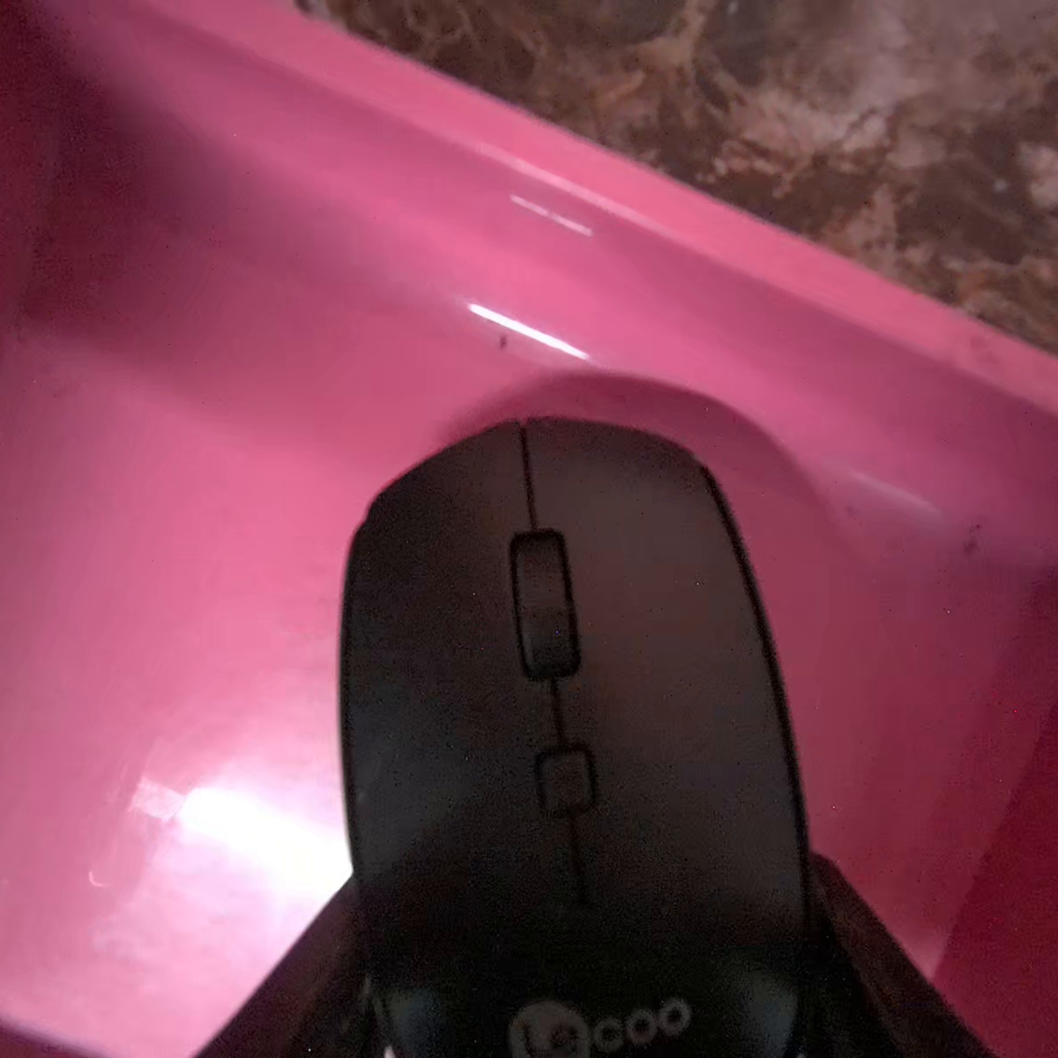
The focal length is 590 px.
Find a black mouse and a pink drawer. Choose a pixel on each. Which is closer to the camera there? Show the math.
Black mouse: at (555, 643), depth ≈ 7.2 cm
Pink drawer: at (117, 567), depth ≈ 9.6 cm
Comparison: 7.2 < 9.6
Answer: black mouse
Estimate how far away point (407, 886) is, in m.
0.067
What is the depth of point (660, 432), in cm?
9.7
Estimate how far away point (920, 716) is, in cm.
10.4
